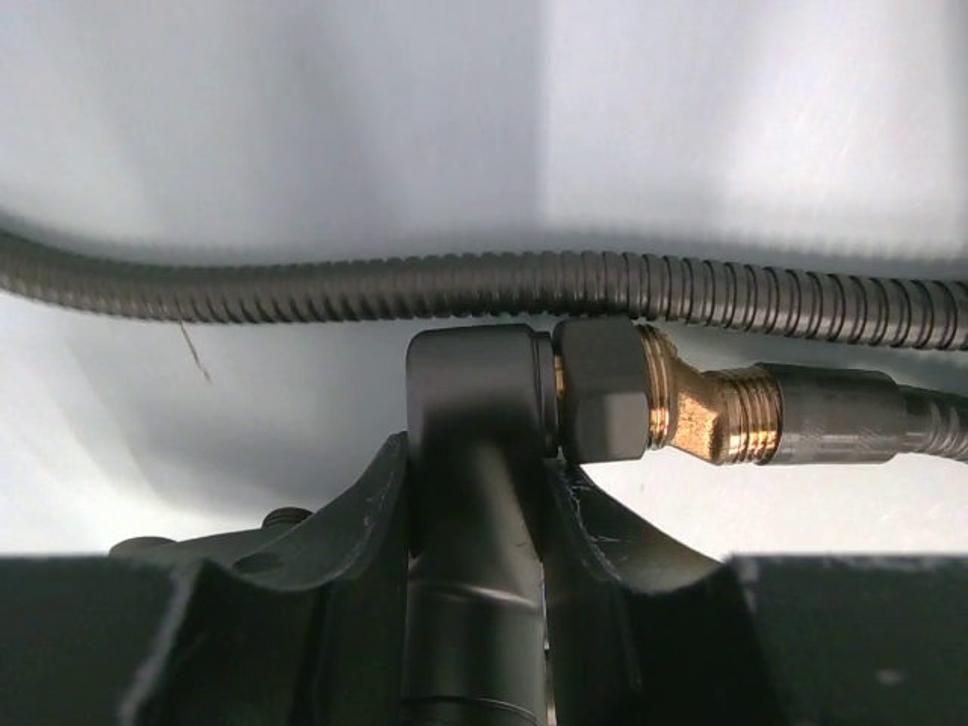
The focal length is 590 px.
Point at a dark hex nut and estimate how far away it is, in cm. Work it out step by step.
Position in the image: (599, 348)
Opposite edges: (598, 320), (608, 460)
Size in pixels = √((608 − 598)² + (460 − 320)²) = 140 px
Actual size ≈ 2.6 cm
Distance = focal length × actual size ÷ size in pixels = 590 × 2.6 ÷ 140 = 11.0 cm
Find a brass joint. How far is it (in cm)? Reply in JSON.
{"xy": [720, 416], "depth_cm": 10.8}
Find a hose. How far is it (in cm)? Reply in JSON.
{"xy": [775, 301], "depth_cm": 11.2}
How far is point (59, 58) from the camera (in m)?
0.113
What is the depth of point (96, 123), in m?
0.120
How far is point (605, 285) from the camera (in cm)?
11.3
